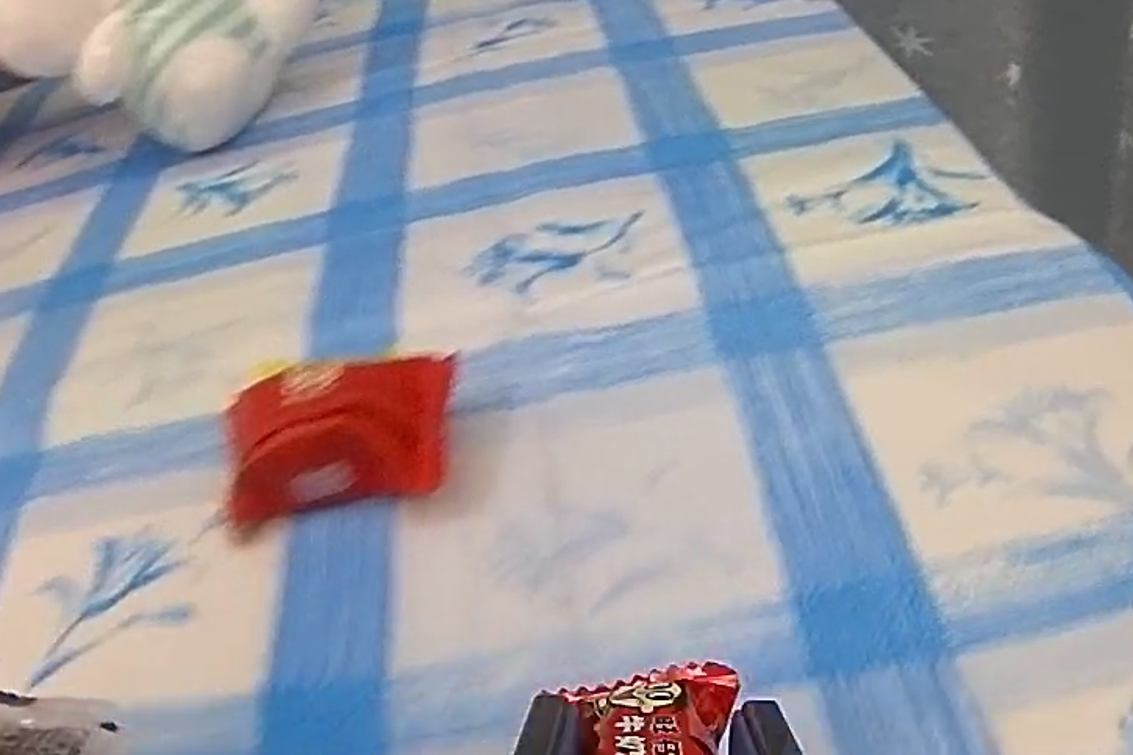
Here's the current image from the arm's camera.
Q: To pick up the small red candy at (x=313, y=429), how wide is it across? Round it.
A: Around 3 centimeters.
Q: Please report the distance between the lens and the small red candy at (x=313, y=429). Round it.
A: Around 27 centimeters.
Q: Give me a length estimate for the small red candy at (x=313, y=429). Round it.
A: Around 6 centimeters.
